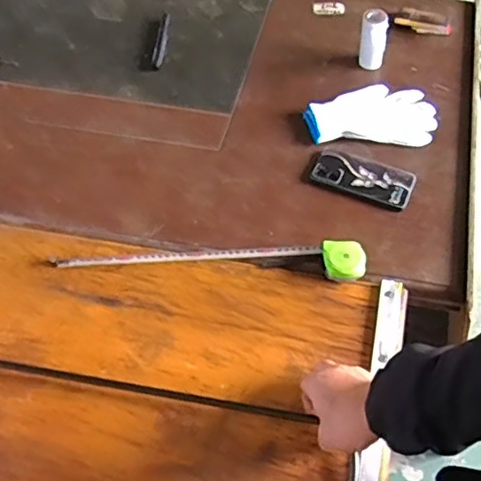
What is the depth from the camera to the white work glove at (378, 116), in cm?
99.4
